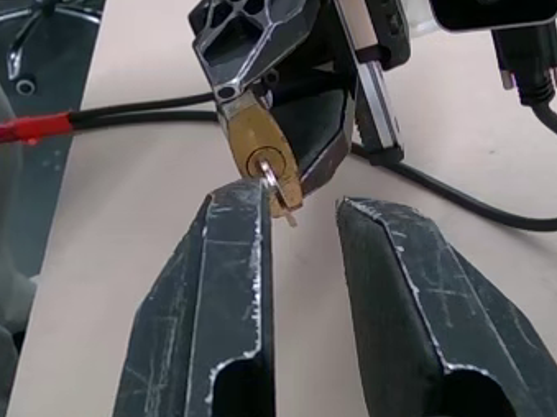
As far as I can tell, the spot at 455,114 is 13 inches from the camera.
In this image, the depth of the spot at 391,265 is roughly 3 inches.
The segment joining the spot at 132,261 and the spot at 455,114 has a length of 7 inches.
The camera is separated from the spot at 247,183 by 3 inches.
